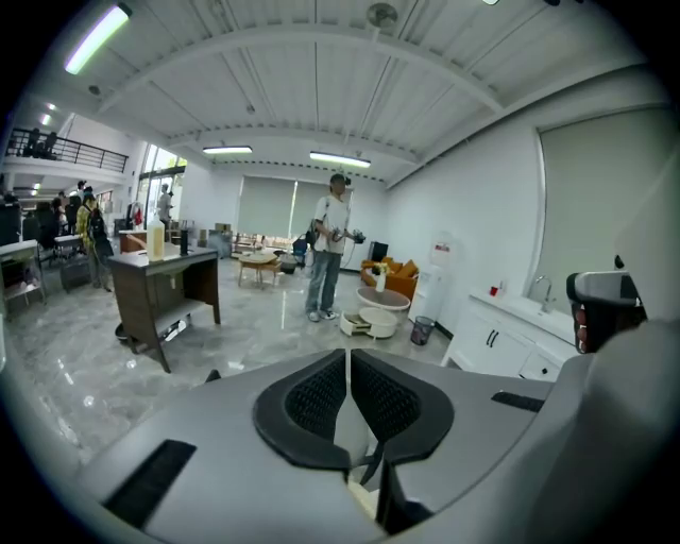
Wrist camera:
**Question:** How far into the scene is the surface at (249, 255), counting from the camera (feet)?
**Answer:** Its depth is about 7.9 feet.

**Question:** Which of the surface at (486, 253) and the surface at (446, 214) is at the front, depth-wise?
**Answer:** Pretty sure it's the surface at (486, 253).

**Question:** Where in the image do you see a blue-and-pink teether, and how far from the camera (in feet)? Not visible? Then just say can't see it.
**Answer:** can't see it

